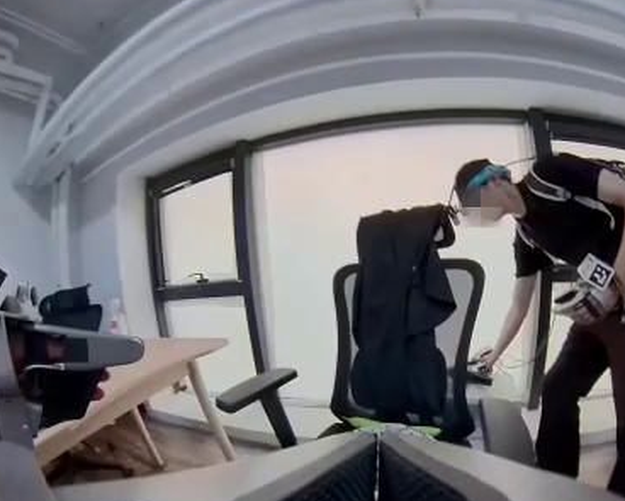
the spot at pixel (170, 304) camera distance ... 189 centimeters
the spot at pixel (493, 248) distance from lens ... 105 centimeters
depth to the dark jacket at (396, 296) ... 74 centimeters
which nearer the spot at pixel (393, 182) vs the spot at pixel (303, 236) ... The spot at pixel (393, 182)
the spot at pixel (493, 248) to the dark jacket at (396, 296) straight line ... 70 centimeters
